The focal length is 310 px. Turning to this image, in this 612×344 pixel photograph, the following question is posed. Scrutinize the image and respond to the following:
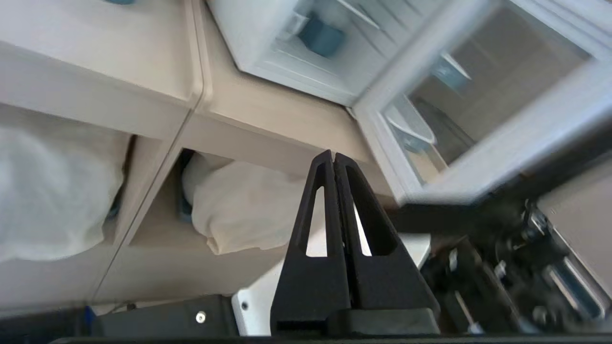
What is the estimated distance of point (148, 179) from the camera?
2.034 feet

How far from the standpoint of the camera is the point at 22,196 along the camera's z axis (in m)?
0.628

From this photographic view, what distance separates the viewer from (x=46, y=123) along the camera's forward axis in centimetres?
62.1

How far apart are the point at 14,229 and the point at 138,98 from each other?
1.509 ft

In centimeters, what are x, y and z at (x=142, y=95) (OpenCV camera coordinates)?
(-23.9, -11.6, 45.4)

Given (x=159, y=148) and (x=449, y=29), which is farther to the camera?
(x=449, y=29)

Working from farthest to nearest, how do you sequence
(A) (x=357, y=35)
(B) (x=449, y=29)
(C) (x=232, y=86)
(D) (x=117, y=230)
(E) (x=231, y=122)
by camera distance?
(A) (x=357, y=35) → (D) (x=117, y=230) → (B) (x=449, y=29) → (C) (x=232, y=86) → (E) (x=231, y=122)

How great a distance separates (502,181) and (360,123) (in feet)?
1.180

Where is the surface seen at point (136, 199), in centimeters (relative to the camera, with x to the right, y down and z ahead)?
(-36.2, 5.1, 66.2)

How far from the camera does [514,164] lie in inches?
19.78

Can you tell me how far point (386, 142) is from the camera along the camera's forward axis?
2.384 ft

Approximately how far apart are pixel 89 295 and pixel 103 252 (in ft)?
0.930

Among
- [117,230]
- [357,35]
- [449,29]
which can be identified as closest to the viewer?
[449,29]

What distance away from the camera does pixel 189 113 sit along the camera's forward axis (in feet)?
1.666

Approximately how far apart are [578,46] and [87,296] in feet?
4.243

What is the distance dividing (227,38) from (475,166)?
54.3 centimetres

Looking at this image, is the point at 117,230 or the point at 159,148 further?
the point at 117,230

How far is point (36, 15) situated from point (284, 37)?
452mm

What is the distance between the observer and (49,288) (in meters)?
0.834

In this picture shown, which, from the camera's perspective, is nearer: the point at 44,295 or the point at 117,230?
the point at 117,230

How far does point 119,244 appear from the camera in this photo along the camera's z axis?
0.766m

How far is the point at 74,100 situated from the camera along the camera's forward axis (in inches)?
17.10

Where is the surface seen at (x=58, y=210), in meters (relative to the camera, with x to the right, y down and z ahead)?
(-0.550, 0.078, 0.687)
